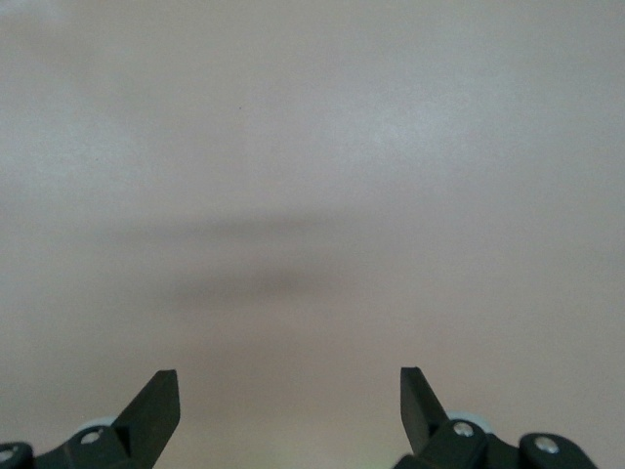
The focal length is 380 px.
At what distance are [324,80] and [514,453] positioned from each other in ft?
1.775

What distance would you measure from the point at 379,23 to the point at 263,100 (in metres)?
0.199

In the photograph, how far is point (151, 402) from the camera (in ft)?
0.414

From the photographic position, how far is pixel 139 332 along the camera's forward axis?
65.5 centimetres

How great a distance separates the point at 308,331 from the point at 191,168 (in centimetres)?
32.6

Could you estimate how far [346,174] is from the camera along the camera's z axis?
581 millimetres

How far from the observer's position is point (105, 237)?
24.56 inches

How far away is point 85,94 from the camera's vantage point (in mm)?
580

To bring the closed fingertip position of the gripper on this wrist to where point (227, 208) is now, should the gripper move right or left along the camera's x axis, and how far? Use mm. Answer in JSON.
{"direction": "left", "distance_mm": 129}

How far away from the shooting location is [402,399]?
15.5 cm

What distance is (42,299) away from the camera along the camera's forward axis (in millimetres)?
653

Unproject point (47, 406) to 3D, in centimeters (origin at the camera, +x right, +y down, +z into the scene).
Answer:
(-49.7, 31.8, 69.6)

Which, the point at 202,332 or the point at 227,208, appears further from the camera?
the point at 202,332

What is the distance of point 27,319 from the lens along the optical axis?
2.172 ft

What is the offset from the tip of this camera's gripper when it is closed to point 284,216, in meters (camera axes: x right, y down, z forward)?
(-0.037, -0.091, 0.436)

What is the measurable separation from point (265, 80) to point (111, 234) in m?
0.354

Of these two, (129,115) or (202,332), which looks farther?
(202,332)

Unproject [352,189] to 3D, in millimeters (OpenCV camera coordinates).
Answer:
(57, -72, 584)

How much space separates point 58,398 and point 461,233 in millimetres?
772

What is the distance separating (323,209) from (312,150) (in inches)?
3.61

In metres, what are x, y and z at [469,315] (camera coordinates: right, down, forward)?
(0.251, 0.129, 0.612)

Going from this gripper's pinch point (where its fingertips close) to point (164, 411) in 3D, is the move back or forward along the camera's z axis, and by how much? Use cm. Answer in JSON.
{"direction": "back", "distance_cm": 2.7}

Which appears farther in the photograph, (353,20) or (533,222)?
(533,222)

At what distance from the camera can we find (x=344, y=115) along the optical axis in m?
0.564

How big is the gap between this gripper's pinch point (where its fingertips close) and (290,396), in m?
0.545
